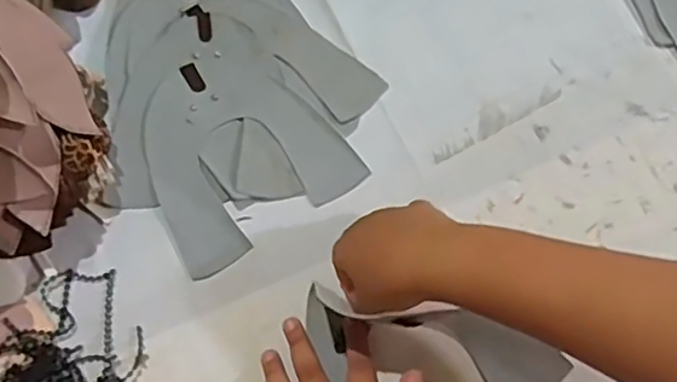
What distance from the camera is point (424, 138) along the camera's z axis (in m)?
0.544

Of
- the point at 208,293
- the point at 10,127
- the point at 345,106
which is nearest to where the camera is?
the point at 10,127

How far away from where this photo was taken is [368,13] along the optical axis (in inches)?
23.21

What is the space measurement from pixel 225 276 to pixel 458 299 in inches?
7.78

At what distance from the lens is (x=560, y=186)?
0.522 metres

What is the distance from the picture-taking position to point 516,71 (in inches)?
22.28

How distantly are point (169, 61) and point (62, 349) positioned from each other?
242 mm

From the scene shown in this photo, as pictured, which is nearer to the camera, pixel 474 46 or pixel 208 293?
pixel 208 293

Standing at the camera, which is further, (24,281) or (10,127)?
(24,281)

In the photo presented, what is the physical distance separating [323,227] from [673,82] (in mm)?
309

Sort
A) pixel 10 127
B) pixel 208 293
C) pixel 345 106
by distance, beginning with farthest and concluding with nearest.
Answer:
pixel 345 106, pixel 208 293, pixel 10 127

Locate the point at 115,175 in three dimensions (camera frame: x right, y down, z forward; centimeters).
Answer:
(-17.3, -1.2, 52.9)

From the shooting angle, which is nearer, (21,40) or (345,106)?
(21,40)

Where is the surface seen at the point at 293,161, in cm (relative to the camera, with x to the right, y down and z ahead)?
(-3.6, -2.3, 53.7)

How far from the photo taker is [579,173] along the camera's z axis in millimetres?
527

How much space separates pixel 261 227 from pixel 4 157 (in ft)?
0.601

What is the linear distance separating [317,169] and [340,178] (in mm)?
19

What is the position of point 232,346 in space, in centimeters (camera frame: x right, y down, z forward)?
(-7.4, 10.9, 47.7)

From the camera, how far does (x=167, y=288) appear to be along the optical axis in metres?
0.500

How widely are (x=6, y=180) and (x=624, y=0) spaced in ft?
1.688

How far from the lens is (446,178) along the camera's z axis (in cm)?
52.9

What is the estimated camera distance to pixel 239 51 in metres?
0.568

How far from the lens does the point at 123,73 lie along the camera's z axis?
562 millimetres
